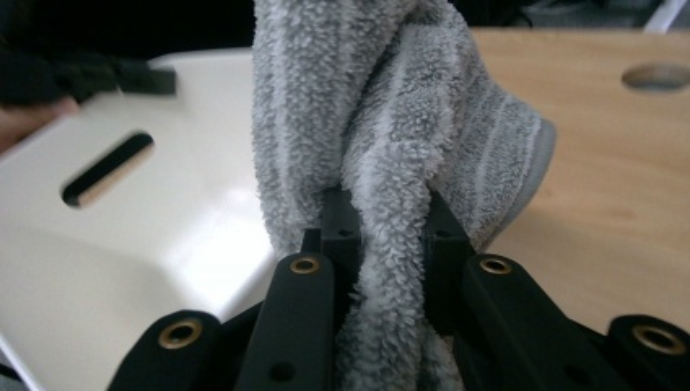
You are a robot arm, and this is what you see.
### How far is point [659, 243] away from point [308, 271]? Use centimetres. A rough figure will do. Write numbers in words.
twenty-five centimetres

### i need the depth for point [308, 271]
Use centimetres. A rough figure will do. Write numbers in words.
seven centimetres

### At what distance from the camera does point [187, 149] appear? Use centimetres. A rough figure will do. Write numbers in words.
thirty-four centimetres

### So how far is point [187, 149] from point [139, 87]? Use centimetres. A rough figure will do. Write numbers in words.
seven centimetres

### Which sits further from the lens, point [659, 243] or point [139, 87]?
point [139, 87]

